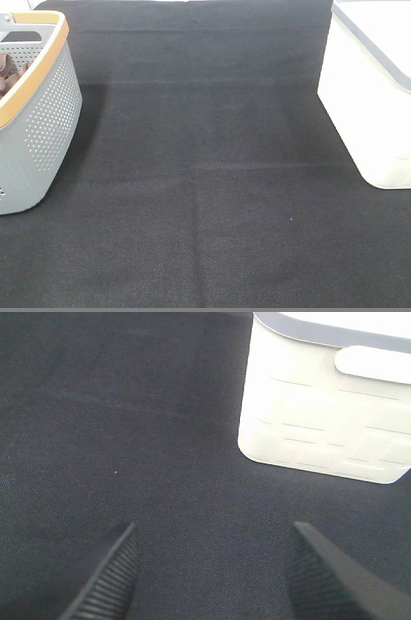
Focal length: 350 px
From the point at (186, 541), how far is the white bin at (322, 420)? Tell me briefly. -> Somewhere around 194 mm.
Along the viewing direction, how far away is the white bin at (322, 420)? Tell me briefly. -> Close to 367 mm.
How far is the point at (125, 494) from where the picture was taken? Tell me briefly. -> 403 mm or so.
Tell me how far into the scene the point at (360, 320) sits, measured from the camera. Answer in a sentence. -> I'd estimate 293 mm.
